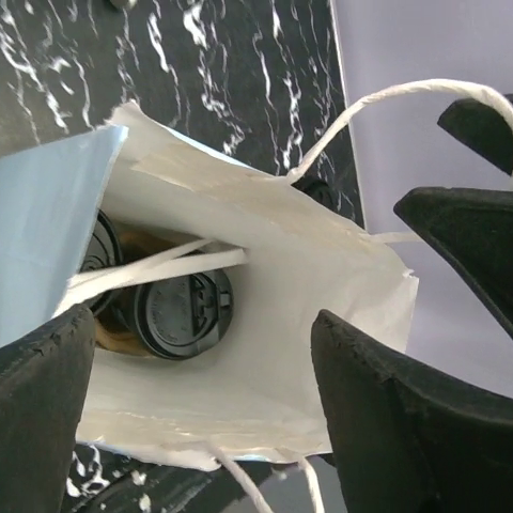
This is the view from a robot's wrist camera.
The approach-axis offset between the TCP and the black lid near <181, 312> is 11.7 cm.
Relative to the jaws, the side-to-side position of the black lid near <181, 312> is 1.9 cm to the left.
